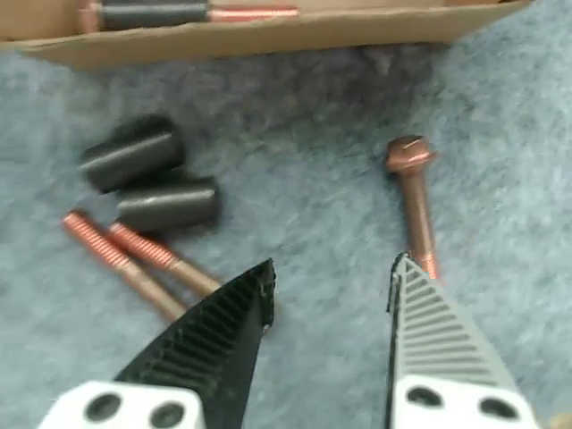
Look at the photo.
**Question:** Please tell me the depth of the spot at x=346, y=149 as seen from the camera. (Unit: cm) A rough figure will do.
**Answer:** 17 centimeters

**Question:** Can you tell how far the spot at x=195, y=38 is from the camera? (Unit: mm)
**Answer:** 121 millimeters

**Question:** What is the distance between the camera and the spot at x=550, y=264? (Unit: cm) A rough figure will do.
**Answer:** 18 centimeters

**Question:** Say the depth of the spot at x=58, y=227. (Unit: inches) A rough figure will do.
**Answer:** 6 inches

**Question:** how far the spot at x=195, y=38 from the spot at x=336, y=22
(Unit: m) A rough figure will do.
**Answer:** 0.04 meters

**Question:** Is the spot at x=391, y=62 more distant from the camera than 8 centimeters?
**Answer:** Yes

